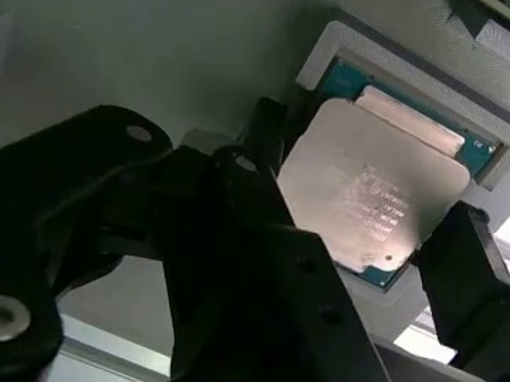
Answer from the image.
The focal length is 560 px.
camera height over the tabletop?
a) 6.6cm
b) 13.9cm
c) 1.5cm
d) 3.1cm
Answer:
b
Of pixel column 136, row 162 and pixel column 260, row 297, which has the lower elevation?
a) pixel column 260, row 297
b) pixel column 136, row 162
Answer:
b
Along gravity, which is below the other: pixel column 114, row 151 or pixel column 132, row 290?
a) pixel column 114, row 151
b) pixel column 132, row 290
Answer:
b
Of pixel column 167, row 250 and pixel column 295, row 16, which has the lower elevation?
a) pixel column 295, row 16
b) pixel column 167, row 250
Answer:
a
